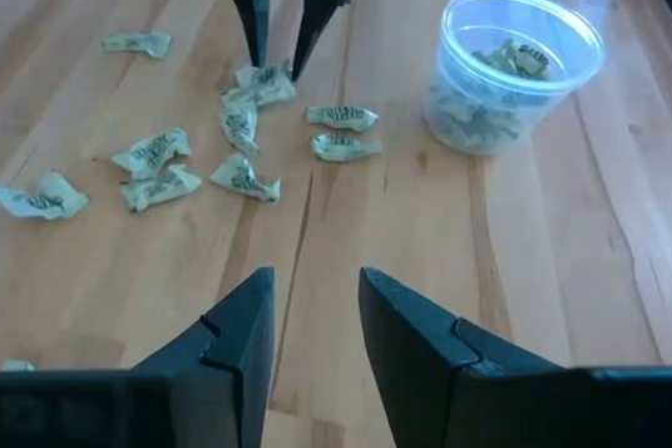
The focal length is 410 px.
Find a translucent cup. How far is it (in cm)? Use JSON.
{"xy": [485, 107], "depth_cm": 27.3}
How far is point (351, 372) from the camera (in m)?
0.233
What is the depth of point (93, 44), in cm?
36.9
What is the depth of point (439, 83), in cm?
29.5
